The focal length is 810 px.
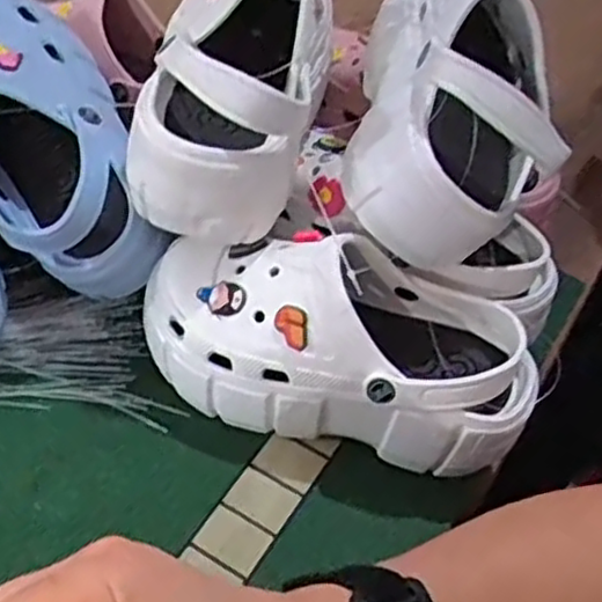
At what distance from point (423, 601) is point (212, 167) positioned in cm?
24.7

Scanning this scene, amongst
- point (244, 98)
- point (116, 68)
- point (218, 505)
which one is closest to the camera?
point (244, 98)

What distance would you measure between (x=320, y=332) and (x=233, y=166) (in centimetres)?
10.4

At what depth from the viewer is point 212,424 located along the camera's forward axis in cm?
51.4

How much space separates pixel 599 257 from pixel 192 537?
0.405 m

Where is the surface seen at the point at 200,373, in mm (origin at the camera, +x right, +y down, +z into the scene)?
(-60, 44, 486)

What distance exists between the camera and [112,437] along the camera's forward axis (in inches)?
19.75

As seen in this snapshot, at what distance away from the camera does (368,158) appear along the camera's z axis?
1.526ft

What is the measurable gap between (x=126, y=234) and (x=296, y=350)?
0.431ft

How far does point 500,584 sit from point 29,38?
44.8cm

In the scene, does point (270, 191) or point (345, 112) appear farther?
point (345, 112)

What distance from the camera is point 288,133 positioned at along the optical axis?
455 millimetres

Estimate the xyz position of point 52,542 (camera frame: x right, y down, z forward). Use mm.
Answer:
(-143, 139, 458)

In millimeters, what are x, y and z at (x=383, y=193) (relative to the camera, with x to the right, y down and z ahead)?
(46, -59, 453)

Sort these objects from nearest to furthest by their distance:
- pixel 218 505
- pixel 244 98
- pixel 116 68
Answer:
pixel 244 98 → pixel 218 505 → pixel 116 68

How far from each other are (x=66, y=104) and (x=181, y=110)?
3.47 inches

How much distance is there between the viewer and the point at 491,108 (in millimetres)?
421

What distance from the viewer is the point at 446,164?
0.450 m

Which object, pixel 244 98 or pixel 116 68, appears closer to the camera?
pixel 244 98

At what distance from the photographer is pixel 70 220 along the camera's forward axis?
1.579ft

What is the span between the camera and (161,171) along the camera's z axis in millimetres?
451

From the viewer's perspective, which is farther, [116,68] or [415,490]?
[116,68]

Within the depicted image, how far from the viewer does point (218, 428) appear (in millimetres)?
514
